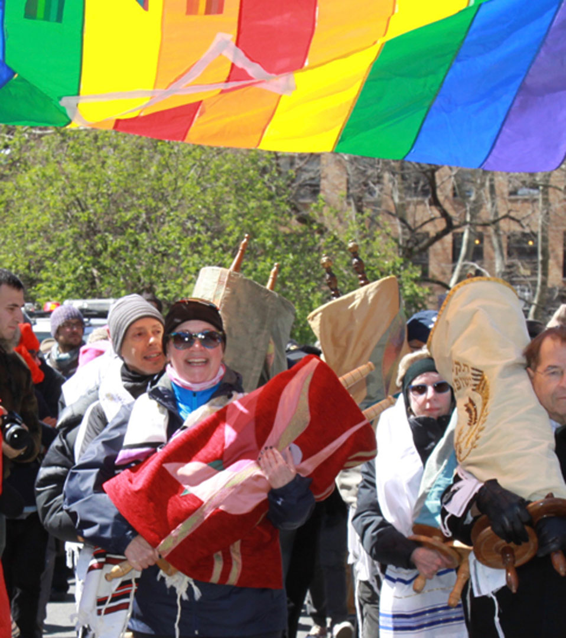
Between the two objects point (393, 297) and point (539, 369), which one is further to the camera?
point (393, 297)

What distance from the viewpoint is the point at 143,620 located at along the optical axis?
3.44 meters

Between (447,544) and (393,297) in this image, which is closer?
(447,544)

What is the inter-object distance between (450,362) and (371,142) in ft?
4.70

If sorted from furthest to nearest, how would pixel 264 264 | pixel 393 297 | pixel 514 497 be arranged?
pixel 264 264 > pixel 393 297 > pixel 514 497

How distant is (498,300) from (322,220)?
74.0 feet

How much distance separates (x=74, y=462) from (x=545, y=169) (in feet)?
7.99

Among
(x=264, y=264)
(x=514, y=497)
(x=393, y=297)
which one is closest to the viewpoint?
(x=514, y=497)

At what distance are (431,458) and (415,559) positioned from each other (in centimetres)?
46

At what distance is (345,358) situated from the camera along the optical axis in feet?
18.0

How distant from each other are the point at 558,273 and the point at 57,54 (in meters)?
33.3

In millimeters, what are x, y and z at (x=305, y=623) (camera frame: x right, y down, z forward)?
(173, 2314, 7012)

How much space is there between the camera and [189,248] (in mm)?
17656

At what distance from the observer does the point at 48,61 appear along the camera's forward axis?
358cm

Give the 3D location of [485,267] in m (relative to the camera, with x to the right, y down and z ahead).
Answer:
(7.31, -1.86, 33.25)

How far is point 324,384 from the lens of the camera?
131 inches

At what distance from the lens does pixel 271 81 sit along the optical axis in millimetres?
3852

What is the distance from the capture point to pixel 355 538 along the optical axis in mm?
5039

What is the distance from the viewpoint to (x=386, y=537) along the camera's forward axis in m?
3.97

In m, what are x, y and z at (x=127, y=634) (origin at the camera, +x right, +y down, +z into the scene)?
(-0.59, 1.19, 3.50)

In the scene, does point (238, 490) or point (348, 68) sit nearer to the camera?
point (238, 490)

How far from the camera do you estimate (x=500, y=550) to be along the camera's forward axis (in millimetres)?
3033

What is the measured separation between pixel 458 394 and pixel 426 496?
76 centimetres
